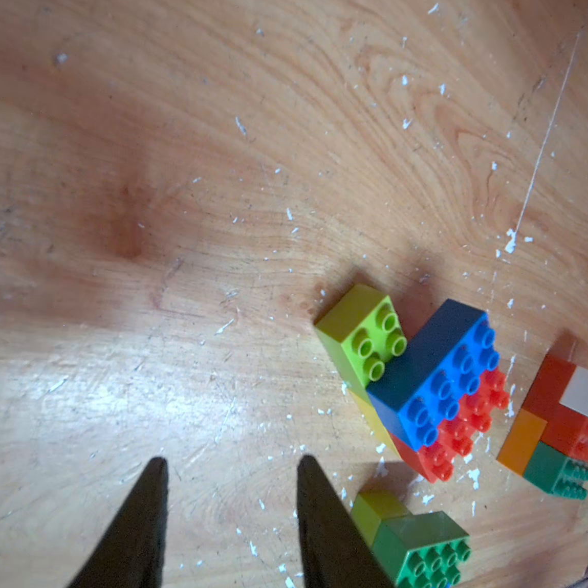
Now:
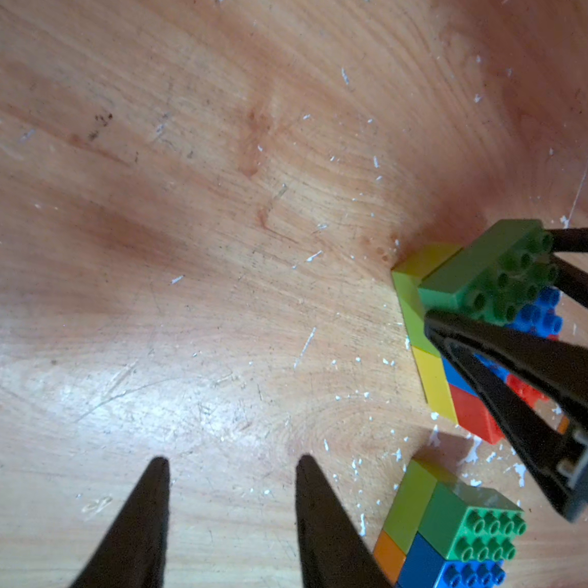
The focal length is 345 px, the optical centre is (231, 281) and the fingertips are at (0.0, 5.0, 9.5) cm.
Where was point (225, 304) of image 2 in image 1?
[122, 397]
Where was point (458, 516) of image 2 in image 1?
[400, 558]
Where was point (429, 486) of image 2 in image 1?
[374, 524]
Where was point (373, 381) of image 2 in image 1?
[308, 433]
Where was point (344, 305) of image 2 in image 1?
[267, 368]
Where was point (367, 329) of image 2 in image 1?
[296, 385]
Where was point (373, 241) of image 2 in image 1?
[295, 297]
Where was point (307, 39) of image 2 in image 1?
[186, 90]
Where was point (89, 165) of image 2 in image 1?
out of view
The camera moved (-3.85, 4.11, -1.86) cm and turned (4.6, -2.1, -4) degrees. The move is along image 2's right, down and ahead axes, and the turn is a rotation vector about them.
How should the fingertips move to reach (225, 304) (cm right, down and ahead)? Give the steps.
In image 1: (122, 397)
Lens distortion: small
Corrected for the turn = (122, 397) rotated by (-4.6, 2.1, 4) degrees = (124, 419)
Disparity in y = 419 - 304 = 115 px
Pixels from centre = 419 - 281 = 138 px
Depth = (focal length * move down - pixels from centre * move ahead) / disparity = (345 * 4.11 - 138 * (-1.86)) / 115 = (1417.95 - (-256.68)) / 115 = 1674.63 / 115 = 14.6 cm
Right of the camera = (x - centre x) * depth / focal length = (225 - 231) * 14.6 / 345 = -0.3 cm
Down from the camera = (y - centre y) * depth / focal length = (304 - 281) * 14.6 / 345 = 1.0 cm
From the fingertips = (right, down, depth) - fingertips = (-0.3, 1.0, 14.6) - (0.0, 5.0, 9.5) = (-0.3, -4.0, 5.1) cm
Is that point where the fingertips would close? no
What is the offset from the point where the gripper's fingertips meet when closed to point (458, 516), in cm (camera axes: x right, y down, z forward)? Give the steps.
In image 1: (400, 558)
Lens distortion: small
Corrected for the turn = (400, 558) rotated by (-4.6, 2.1, 4) degrees = (407, 626)
Disparity in y = 626 - 516 = 110 px
Pixels from centre = 626 - 281 = 345 px
Depth = (focal length * move down - pixels from centre * move ahead) / disparity = (345 * 4.11 - 345 * (-1.86)) / 110 = (1417.95 - (-641.7)) / 110 = 2059.65 / 110 = 18.7 cm
Right of the camera ≈ 12.3 cm
Down from the camera ≈ 12.0 cm
From the fingertips = (right, down, depth) - fingertips = (12.3, 12.0, 18.7) - (0.0, 5.0, 9.5) = (12.3, 7.0, 9.2) cm
Is that point where the fingertips would close? no
